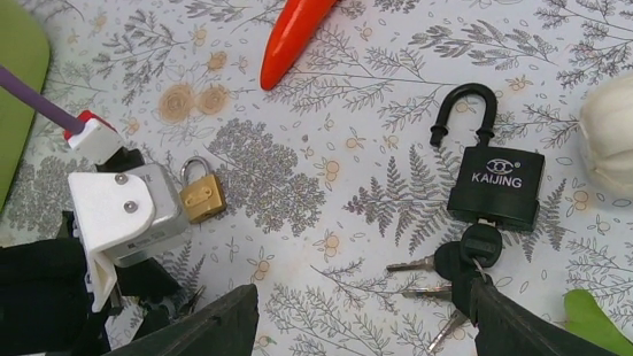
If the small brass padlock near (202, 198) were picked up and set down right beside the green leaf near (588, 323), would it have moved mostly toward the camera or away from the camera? toward the camera
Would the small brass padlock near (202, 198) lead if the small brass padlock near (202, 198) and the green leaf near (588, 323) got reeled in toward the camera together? no
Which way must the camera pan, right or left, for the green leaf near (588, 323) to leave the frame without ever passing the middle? left
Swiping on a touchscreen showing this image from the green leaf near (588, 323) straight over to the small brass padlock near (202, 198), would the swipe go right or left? left
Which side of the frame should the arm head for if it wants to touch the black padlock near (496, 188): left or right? right
